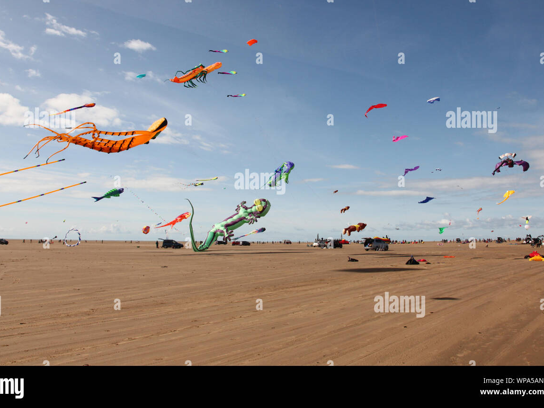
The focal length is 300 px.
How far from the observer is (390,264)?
26.6 metres

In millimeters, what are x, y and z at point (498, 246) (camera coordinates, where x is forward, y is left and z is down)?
(71476, -51359, 9700)

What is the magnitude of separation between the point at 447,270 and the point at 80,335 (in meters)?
22.4

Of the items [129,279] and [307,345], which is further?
[129,279]

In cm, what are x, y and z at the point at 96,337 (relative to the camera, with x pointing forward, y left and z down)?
(699, 413, 315)

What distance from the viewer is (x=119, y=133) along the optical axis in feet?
48.0

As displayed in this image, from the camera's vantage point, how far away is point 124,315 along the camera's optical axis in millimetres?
9117

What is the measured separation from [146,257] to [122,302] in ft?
79.9

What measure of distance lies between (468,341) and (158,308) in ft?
28.9

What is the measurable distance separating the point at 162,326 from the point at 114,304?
372cm

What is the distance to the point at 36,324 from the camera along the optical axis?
26.2 ft

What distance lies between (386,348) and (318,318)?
2613 millimetres

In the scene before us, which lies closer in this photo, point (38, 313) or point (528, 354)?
point (528, 354)

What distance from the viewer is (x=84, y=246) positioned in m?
62.4

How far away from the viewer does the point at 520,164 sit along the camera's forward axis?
114 feet

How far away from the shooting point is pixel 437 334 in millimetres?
7511

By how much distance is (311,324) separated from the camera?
8235mm

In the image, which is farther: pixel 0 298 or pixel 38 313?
pixel 0 298

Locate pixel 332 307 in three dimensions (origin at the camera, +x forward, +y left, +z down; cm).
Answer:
(1034, -201, 351)

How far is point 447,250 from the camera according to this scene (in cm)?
5477

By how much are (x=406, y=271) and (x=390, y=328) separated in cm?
1502
